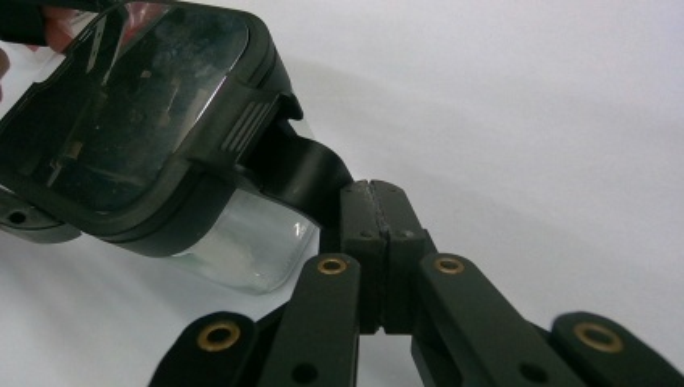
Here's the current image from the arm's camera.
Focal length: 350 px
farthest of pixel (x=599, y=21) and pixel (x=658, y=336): pixel (x=599, y=21)
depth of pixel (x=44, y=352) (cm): 16.8
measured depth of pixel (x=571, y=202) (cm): 14.2
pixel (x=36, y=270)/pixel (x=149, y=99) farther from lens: pixel (x=36, y=270)
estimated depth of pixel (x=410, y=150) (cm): 17.1
